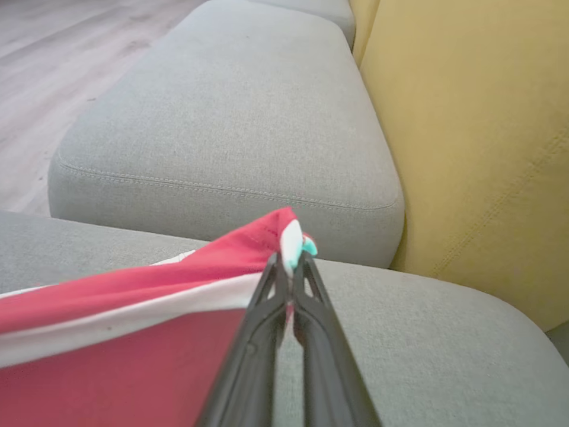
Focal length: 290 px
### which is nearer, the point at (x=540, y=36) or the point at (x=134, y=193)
the point at (x=540, y=36)

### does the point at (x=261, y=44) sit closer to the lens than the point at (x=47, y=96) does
Yes

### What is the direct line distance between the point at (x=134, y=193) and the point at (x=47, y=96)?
Just about 1091 mm.

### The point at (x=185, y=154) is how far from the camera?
It's about 424 mm away.

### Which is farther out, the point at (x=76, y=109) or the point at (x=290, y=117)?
I'd go with the point at (x=76, y=109).

